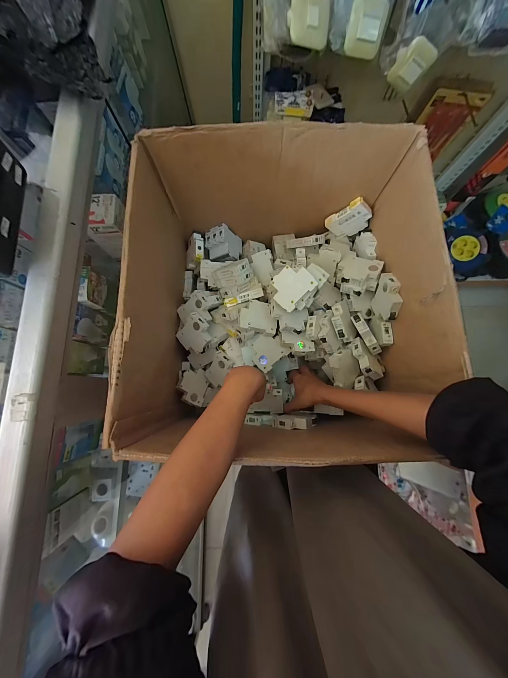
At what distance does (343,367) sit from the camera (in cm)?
44.2

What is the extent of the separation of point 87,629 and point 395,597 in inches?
7.77

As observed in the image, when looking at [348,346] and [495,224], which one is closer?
[348,346]

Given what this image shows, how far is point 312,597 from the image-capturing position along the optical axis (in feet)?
0.593

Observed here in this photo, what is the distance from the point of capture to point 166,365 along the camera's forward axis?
1.491 feet

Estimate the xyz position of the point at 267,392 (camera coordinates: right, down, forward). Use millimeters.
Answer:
(27, 105, 470)

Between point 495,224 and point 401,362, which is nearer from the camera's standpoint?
point 401,362

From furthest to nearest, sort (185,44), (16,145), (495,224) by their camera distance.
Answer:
(495,224)
(185,44)
(16,145)

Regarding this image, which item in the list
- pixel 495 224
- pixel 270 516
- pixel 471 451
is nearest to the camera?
pixel 471 451

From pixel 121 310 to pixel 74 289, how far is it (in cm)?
6.5

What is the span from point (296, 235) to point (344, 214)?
128 mm

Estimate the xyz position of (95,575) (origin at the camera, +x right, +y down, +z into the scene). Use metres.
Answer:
(-0.108, 0.162, 0.164)

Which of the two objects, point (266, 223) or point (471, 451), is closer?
point (471, 451)

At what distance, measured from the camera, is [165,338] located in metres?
0.457

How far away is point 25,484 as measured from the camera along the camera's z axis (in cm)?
23.6

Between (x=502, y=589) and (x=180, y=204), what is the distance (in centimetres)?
62.8

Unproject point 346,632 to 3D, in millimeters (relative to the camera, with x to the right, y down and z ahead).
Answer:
(59, 188, 154)

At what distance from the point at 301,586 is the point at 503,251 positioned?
1816 millimetres

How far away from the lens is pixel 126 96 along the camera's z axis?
517mm

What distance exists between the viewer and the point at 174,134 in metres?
0.357

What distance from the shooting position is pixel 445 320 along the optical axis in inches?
12.40

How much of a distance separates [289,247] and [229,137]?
0.242 metres

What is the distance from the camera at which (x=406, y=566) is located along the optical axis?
0.166 m
